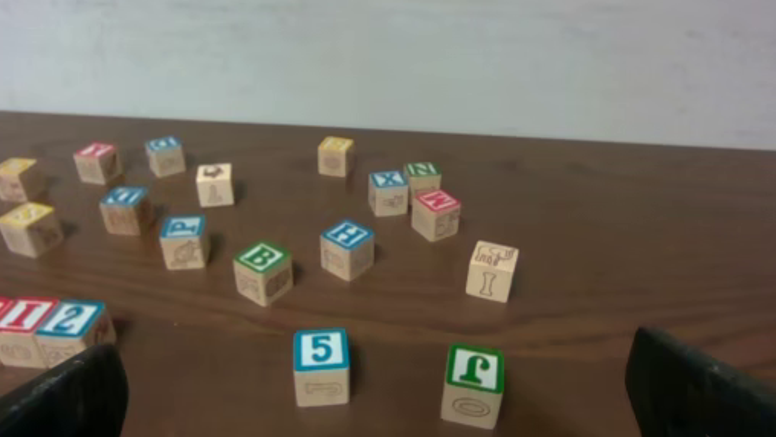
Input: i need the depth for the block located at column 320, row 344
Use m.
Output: 0.279 metres.
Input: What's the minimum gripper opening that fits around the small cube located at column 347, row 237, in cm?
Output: 3.9 centimetres.
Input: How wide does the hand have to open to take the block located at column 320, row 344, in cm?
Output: 2.9 centimetres.
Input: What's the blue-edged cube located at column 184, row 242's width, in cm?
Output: 3.4 centimetres.
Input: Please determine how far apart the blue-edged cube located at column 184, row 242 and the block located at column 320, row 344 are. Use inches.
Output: 5.9 inches.
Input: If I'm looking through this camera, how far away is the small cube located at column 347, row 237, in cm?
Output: 36.7 centimetres.
